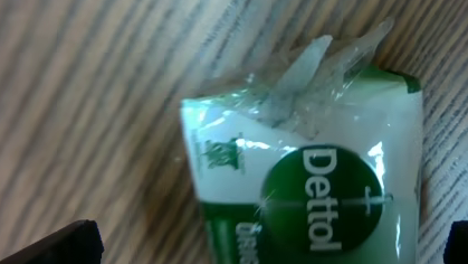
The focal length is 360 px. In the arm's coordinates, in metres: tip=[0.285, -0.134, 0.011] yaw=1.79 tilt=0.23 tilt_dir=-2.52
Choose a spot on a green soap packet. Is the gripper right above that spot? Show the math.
Green soap packet: pixel (307, 210)
Spot straight below the gripper: (267, 242)
Gap right in the picture ≈ 0.009 m
Gap up in the picture ≈ 0.013 m
Picture right, in the arm's axes = (cos(yaw), sin(yaw)) = (cos(1.79), sin(1.79)) = (-0.217, 0.976)
Picture up, in the arm's axes = (-sin(yaw), cos(yaw)) = (-0.976, -0.217)
Move = gap right × picture right + gap up × picture up = 0.009 × (-0.217, 0.976) + 0.013 × (-0.976, -0.217) = (-0.015, 0.006) m
Goal = tip + move = (0.285, -0.134) + (-0.015, 0.006) = (0.270, -0.128) m
Length of the move = √((-0.015)² + 0.006²) = 0.016 m
Lined up (within 0.02 m)? 0.016 < 0.02, so yes
